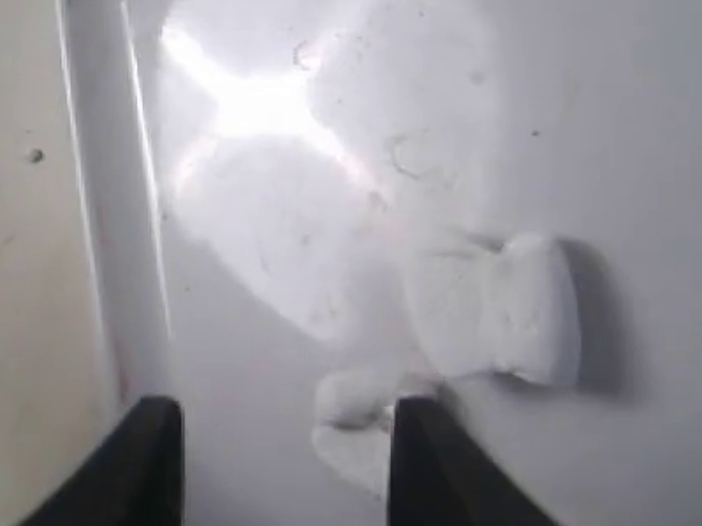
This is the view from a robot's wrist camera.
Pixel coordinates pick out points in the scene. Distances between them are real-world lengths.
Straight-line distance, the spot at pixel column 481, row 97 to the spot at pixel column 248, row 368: 8.2cm.
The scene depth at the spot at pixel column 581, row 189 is 16.0cm.
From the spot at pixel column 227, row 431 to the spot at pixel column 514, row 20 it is 11.3cm.
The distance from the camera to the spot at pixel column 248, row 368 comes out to 20.3cm.
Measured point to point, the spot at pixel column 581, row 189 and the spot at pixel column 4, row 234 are 18.2cm apart.
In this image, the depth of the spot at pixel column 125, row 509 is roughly 8.6cm.
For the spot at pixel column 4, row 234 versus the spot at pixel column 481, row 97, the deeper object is the spot at pixel column 4, row 234.
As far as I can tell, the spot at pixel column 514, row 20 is 16.8cm from the camera.
